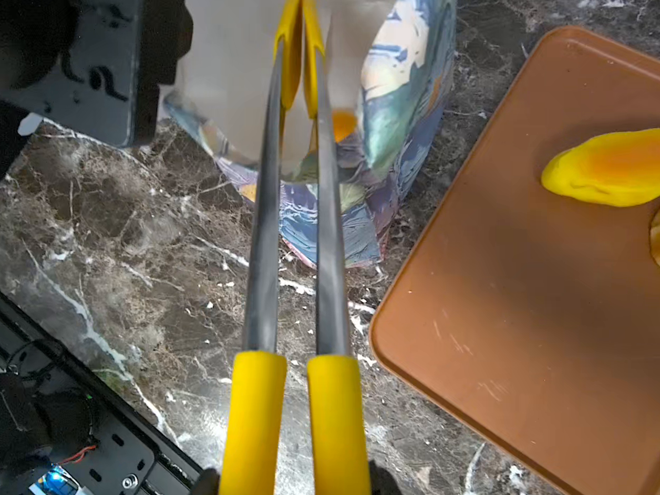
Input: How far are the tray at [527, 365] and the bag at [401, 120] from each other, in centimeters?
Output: Just about 28.8 cm.
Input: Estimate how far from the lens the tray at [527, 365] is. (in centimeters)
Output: The tray at [527, 365] sits about 34.6 cm away.
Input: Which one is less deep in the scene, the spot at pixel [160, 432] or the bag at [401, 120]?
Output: It's the bag at [401, 120].
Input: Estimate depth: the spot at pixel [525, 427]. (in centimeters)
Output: It's 33.4 cm away.
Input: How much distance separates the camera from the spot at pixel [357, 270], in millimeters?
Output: Approximately 374 mm.
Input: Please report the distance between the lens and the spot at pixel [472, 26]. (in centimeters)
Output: 43.2 cm or so.
